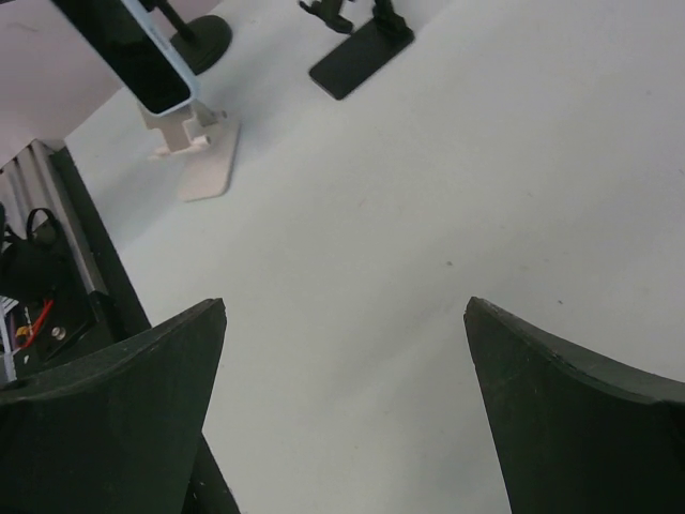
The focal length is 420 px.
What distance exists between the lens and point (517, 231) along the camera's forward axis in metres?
0.33

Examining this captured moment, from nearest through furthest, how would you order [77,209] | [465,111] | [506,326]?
[506,326] < [465,111] < [77,209]

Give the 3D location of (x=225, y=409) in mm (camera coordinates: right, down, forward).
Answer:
(-103, 126, 352)

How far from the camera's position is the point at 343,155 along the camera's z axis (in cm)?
42.6

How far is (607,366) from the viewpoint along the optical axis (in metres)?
0.09

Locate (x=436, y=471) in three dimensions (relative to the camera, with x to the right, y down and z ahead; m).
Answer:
(0.060, 0.141, 0.278)

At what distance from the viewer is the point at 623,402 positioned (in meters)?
0.06

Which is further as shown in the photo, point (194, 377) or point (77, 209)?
point (77, 209)

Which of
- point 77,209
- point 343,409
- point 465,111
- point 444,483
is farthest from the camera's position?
point 77,209

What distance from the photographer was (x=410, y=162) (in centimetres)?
39.4

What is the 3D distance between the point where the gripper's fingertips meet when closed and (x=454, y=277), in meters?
0.20

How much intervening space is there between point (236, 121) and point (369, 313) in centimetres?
30.3

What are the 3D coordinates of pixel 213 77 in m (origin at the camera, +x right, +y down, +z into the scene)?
(-0.182, -0.248, 0.565)

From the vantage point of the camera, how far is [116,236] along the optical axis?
497 millimetres

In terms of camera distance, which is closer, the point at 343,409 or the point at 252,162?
the point at 343,409

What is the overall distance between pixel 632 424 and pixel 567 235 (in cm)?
28.6

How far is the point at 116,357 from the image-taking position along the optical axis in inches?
3.65

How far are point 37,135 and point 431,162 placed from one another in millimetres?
648

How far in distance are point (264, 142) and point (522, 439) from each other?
43.3 centimetres

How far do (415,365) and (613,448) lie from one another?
0.25 metres

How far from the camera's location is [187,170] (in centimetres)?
49.4

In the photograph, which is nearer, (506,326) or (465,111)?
(506,326)

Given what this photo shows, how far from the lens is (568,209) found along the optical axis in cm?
32.3

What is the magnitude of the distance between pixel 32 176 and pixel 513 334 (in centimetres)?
73.6

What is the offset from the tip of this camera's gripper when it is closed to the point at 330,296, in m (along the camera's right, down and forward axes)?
(-0.014, 0.014, 0.213)

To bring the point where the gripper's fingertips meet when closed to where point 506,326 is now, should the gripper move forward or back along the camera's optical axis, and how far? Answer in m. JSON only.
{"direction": "back", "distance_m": 0.037}

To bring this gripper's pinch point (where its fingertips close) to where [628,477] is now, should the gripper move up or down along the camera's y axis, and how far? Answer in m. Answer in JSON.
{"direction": "down", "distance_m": 0.017}
